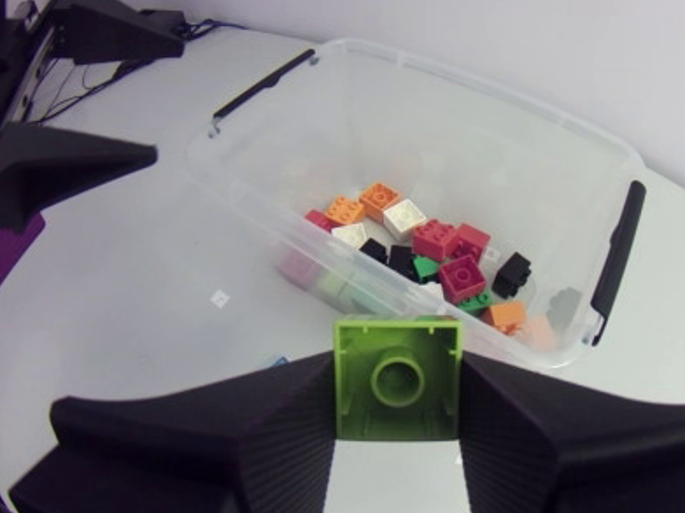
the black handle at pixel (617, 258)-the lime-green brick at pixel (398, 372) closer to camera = The lime-green brick
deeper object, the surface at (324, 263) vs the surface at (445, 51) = The surface at (445, 51)
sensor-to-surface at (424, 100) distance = 31.2 cm
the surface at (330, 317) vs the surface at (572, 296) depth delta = 15.6 cm
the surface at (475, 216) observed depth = 36.0 cm
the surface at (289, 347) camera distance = 36.2 cm
